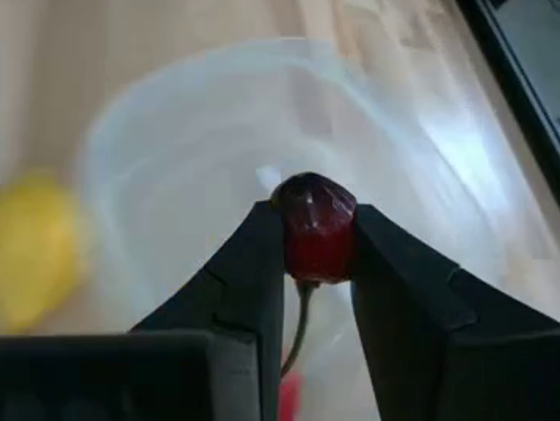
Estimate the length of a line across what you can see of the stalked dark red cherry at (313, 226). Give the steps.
True size ≈ 2.2 cm
Edges: (313, 173), (313, 280)
Size in pixels = 280 − 173 = 107 px
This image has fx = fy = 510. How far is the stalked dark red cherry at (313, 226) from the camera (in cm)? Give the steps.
Distance = focal length × true size ÷ size in pixels = 510 × 2.2 ÷ 107 = 10.5 cm
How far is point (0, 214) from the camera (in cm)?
16.8
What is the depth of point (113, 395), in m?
0.04
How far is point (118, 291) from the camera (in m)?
0.20
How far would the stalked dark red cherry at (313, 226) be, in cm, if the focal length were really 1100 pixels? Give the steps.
Distance = focal length × true size ÷ size in pixels = 1100 × 2.2 ÷ 107 = 22.6 cm
